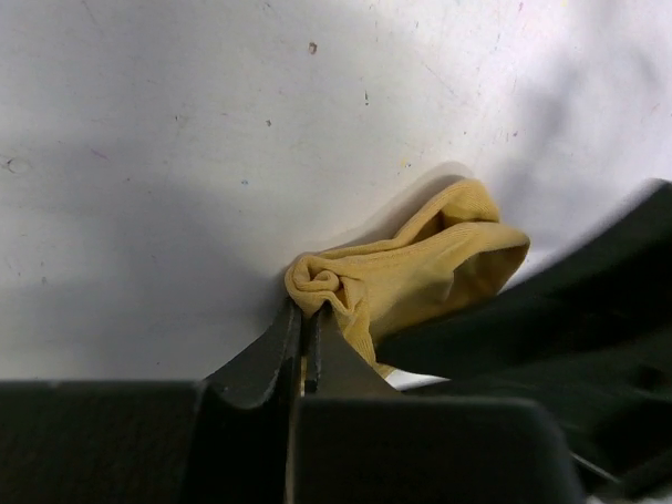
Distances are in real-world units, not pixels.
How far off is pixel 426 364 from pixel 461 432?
0.146 m

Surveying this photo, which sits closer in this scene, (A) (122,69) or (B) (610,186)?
(A) (122,69)

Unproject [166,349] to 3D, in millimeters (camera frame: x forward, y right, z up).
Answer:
(127, -50, -29)

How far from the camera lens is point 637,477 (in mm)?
144

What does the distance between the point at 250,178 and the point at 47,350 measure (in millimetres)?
67

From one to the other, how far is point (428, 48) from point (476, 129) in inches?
1.91

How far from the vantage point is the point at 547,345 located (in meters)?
0.168

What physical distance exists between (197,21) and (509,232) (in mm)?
144

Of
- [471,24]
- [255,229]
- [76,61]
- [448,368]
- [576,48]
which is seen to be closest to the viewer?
[76,61]

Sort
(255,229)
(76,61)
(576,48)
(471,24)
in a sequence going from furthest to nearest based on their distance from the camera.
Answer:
(576,48)
(471,24)
(255,229)
(76,61)

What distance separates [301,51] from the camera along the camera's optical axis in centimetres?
11.4

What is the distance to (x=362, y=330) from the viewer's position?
0.157 metres

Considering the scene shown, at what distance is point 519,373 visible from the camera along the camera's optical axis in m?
0.139

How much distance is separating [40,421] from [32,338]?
86mm

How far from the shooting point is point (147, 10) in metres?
0.088

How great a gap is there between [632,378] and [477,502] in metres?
0.125

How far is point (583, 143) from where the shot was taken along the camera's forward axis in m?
0.255

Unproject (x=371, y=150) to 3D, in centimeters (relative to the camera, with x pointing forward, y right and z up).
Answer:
(14.6, 1.2, 3.4)

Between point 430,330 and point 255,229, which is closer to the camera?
point 255,229

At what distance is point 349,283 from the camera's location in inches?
5.92

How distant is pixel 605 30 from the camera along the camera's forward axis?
213 mm

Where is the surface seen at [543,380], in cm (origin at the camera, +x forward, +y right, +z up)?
(13.5, 6.5, -4.0)

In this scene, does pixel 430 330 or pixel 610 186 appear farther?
pixel 610 186
